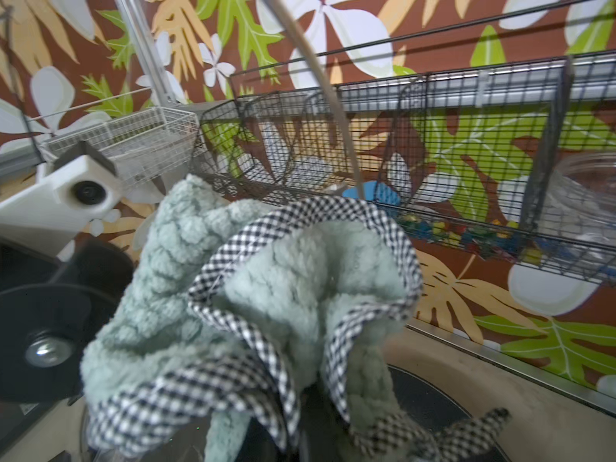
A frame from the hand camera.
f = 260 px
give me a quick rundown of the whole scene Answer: A fluffy pale green cloth with checked edging fills the middle of the view, in front of a wall with a bold leaf and flower pattern on a brown background. Dark wire baskets run along the wall, with a white basket further left and a clear container at the right. There's a white device with a round dark lens-like part and a black disc on the left, and a light-coloured surface below.
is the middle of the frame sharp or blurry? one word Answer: Blurry
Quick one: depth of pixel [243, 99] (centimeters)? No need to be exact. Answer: Somewhere near 47 cm.
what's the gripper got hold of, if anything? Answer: It appears to be holding a pale green fluffy cloth with black-and-white checked trim.
